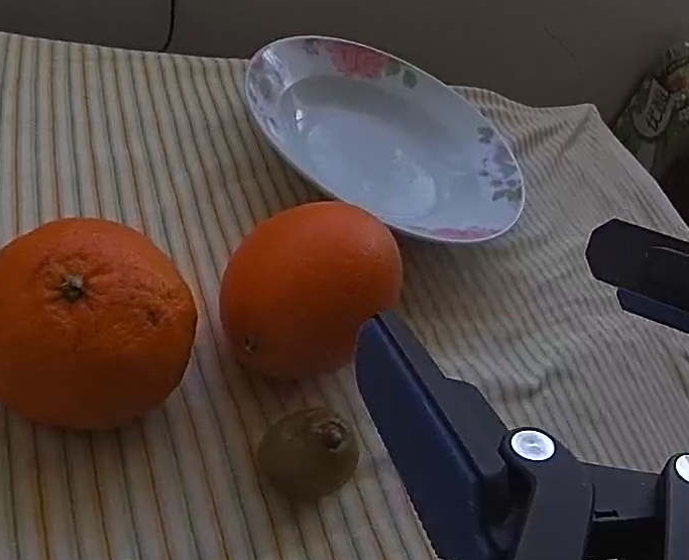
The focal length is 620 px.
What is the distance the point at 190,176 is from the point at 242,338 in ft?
0.38

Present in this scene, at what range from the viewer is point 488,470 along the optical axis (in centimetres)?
8.1

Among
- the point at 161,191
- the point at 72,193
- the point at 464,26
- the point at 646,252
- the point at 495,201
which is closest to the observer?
the point at 646,252

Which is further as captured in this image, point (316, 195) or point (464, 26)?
point (464, 26)

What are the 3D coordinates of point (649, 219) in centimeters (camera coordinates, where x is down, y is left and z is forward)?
(-3.6, -26.6, 48.7)

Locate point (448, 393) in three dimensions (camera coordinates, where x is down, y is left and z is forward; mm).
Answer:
(18, -17, 96)

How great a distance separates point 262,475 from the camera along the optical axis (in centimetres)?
21.6

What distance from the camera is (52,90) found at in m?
0.29

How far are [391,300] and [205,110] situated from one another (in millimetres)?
174

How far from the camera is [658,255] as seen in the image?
0.16m

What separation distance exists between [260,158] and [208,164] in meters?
0.03

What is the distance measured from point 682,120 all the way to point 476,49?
1.277 feet

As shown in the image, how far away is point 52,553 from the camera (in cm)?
16.4

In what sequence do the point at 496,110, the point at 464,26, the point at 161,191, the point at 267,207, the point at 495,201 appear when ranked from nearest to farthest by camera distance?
1. the point at 161,191
2. the point at 267,207
3. the point at 495,201
4. the point at 496,110
5. the point at 464,26

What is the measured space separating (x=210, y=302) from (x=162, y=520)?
9.9cm

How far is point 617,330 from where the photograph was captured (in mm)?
368

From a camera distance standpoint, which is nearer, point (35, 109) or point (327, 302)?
point (327, 302)

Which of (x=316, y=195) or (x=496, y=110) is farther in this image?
(x=496, y=110)

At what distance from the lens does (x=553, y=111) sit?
54.2cm

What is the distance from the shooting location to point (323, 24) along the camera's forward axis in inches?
24.14

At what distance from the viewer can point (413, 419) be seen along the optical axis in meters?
0.10

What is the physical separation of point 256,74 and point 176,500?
0.23 m

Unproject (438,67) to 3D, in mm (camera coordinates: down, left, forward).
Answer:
(-248, -123, 721)
